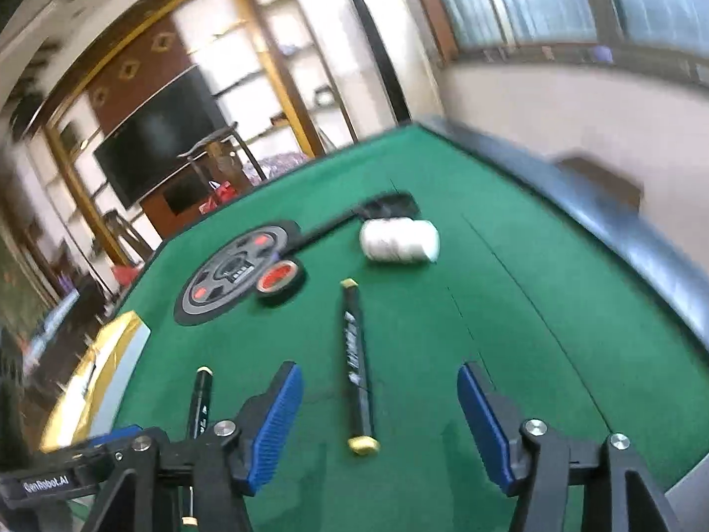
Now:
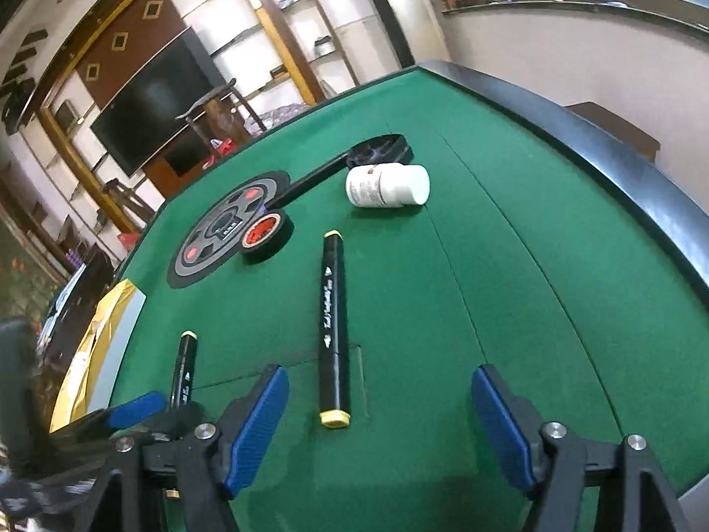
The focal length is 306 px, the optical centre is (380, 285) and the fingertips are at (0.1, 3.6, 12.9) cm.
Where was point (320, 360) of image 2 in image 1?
[345, 395]
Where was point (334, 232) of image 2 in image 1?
[350, 281]
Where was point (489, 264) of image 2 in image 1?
[495, 311]
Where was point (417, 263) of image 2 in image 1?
[430, 311]
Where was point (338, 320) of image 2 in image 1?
[362, 359]
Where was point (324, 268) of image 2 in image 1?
[343, 313]
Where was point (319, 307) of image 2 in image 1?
[341, 348]
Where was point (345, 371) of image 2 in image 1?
[370, 404]
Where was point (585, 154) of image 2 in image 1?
[574, 211]
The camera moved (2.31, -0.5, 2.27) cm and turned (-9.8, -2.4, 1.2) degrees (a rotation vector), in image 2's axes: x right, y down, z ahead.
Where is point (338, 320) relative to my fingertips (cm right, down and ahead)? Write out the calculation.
Match in image 1: (362, 359)
Lens distortion: small
Corrected for the turn = (362, 359) rotated by (9.8, 2.4, -1.2) degrees = (376, 305)
Parallax in x = 376 - 338 = 38 px
Pixels from centre = 376 - 380 = -4 px
Depth = (focal length * move right - pixels from centre * move ahead) / parallax = (306 * 2.31 - (-4) * 2.27) / 38 = (706.86 - (-9.08)) / 38 = 715.94 / 38 = 18.8 cm
Right of the camera = (x - centre x) * depth / focal length = (338 - 380) * 18.8 / 306 = -2.6 cm
Down from the camera = (y - centre y) * depth / focal length = (320 - 285) * 18.8 / 306 = 2.2 cm
Offset = (right, down, depth) - fingertips = (-2.6, 2.2, 18.8) - (0.1, 3.6, 12.9) = (-2.7, -1.4, 5.9) cm
Between the fingers? no
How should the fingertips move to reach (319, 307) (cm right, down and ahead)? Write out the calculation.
Match in image 1: (341, 348)
Lens distortion: small
Corrected for the turn = (341, 348) rotated by (9.8, 2.4, -1.2) degrees = (355, 295)
Parallax in x = 355 - 319 = 36 px
Pixels from centre = 355 - 380 = -25 px
Depth = (focal length * move right - pixels from centre * move ahead) / parallax = (306 * 2.31 - (-25) * 2.27) / 36 = (706.86 - (-56.75)) / 36 = 763.61 / 36 = 21.2 cm
Right of the camera = (x - centre x) * depth / focal length = (319 - 380) * 21.2 / 306 = -4.2 cm
Down from the camera = (y - centre y) * depth / focal length = (307 - 285) * 21.2 / 306 = 1.5 cm
Offset = (right, down, depth) - fingertips = (-4.2, 1.5, 21.2) - (0.1, 3.6, 12.9) = (-4.3, -2.1, 8.3) cm
Between the fingers? no
